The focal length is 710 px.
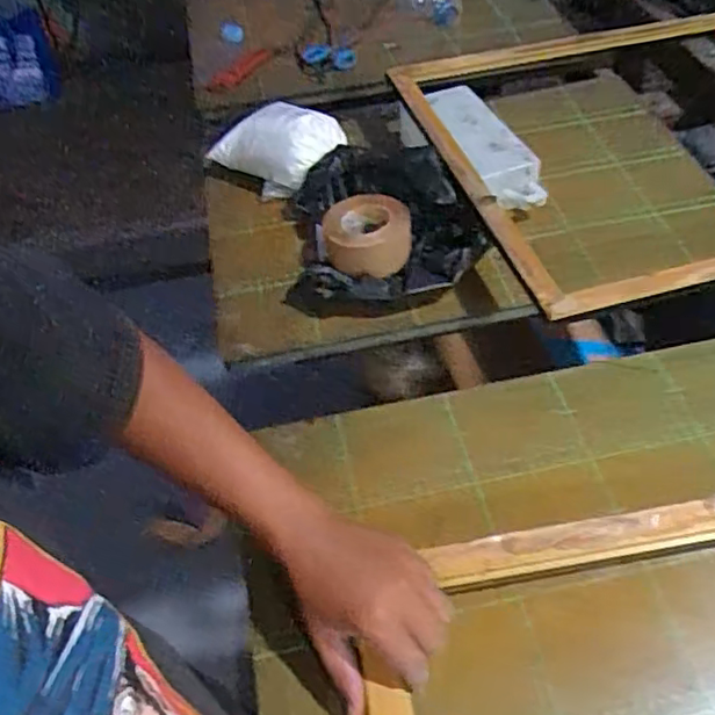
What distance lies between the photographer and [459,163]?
29.14 inches

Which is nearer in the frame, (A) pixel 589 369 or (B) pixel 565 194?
(A) pixel 589 369

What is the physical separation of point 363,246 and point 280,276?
3.75 inches

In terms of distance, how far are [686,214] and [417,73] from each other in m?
0.370

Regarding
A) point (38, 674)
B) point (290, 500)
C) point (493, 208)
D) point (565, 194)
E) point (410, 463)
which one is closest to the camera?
point (38, 674)

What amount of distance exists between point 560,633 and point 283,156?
1.921ft

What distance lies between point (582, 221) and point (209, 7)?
2.352 ft

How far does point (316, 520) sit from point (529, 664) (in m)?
0.181

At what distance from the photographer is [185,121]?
36.11 inches

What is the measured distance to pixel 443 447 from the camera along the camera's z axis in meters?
0.613

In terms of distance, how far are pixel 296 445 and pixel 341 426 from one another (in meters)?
0.044

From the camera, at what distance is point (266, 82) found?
3.544 feet

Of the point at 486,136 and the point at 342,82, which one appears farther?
the point at 342,82

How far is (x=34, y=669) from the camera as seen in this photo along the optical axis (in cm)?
25.2

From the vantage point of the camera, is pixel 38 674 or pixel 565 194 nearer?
pixel 38 674

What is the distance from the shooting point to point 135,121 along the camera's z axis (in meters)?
0.936

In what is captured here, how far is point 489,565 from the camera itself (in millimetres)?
519

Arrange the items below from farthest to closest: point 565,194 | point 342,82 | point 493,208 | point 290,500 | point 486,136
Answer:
point 342,82 > point 565,194 > point 486,136 > point 493,208 > point 290,500

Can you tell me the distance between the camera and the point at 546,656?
495 millimetres

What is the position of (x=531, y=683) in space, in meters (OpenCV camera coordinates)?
(0.119, 0.224, 0.485)

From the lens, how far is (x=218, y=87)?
3.623 feet

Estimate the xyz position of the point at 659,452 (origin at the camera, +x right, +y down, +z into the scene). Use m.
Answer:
(0.255, 0.080, 0.595)

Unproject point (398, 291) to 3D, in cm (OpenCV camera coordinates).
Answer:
(4.2, -6.6, 71.4)
